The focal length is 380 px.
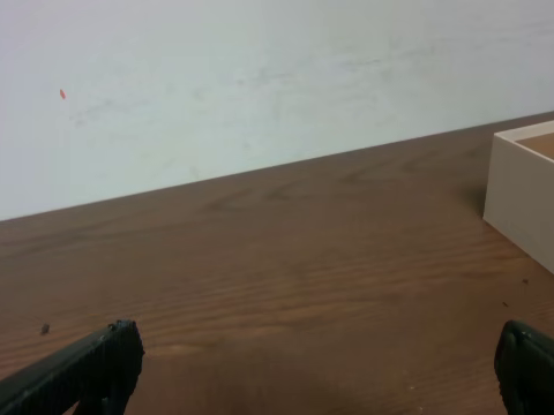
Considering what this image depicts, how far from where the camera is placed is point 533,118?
2.057 ft

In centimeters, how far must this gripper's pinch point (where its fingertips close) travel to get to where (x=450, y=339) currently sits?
23.5

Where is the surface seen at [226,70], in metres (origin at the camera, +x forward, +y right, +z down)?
(0.545, -0.071, -0.196)

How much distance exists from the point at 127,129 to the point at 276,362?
0.42 m

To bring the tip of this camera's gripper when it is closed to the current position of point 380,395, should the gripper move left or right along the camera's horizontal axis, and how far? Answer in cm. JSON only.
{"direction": "right", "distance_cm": 6.3}

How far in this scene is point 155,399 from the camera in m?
0.29

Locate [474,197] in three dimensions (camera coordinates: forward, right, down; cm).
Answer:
(44.4, 24.6, -1.2)

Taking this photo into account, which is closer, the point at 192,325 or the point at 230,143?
the point at 192,325

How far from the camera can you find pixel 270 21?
52.1 centimetres

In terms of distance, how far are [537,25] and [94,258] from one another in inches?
29.08

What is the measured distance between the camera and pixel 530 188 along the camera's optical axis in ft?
1.04

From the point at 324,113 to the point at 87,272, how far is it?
0.40 m

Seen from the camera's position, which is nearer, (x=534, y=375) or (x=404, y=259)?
(x=534, y=375)

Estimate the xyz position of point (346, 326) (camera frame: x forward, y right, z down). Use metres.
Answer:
(0.311, 0.059, 0.100)

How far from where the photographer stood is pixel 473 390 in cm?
24.1

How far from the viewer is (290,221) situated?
1.537 ft

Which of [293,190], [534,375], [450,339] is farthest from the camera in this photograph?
[293,190]

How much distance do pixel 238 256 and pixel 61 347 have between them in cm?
18.0

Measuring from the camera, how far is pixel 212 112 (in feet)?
1.88

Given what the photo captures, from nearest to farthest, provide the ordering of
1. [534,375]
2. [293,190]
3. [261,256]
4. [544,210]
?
1. [534,375]
2. [544,210]
3. [261,256]
4. [293,190]

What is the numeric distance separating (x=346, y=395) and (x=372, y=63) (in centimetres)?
47.8

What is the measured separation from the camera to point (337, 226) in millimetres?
443

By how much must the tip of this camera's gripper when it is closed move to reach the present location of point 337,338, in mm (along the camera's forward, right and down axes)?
(207, 42, 73)

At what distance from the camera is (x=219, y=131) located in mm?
587

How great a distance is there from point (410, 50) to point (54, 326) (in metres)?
0.58

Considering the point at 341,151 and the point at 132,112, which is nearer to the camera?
the point at 132,112

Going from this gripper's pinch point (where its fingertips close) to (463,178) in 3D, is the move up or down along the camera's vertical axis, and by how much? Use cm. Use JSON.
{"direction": "up", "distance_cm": 7.4}
